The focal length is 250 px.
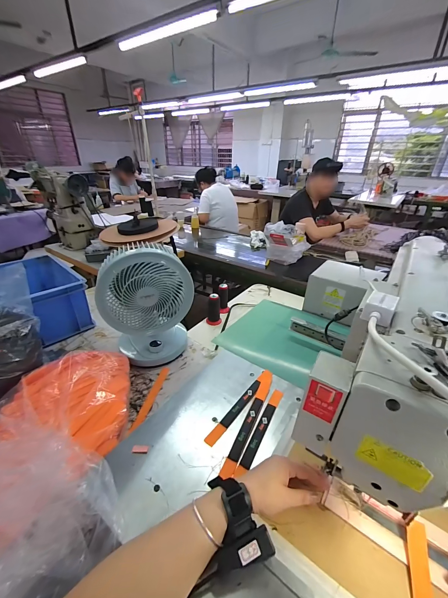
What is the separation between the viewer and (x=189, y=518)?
33.2cm

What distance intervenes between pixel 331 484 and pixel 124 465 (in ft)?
1.136

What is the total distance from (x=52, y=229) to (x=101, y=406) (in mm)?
2521

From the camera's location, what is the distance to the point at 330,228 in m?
1.838

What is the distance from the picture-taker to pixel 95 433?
477mm

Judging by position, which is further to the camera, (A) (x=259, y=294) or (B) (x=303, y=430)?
(A) (x=259, y=294)

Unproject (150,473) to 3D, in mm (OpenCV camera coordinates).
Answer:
(-124, 294, 426)

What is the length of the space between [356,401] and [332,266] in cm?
67.7

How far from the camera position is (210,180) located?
96.24 inches

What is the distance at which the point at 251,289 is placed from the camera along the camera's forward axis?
49.79 inches

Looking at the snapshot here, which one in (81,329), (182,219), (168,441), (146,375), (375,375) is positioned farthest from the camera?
(182,219)

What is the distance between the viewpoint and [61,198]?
1389mm

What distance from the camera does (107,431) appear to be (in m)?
0.487

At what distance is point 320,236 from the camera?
6.072 feet

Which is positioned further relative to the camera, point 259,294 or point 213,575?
point 259,294

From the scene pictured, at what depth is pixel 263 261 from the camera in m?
1.518

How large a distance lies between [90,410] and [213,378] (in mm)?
263

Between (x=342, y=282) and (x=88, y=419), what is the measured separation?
744mm

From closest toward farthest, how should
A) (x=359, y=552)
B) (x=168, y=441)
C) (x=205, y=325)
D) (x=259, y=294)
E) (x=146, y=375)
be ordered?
1. (x=359, y=552)
2. (x=168, y=441)
3. (x=146, y=375)
4. (x=205, y=325)
5. (x=259, y=294)

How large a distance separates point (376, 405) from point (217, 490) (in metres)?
0.249

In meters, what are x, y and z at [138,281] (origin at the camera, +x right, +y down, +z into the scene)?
(-0.200, -0.041, 0.593)

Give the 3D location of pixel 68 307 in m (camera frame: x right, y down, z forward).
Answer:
(-0.500, 0.026, 0.810)

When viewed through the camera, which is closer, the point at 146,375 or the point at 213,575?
the point at 213,575
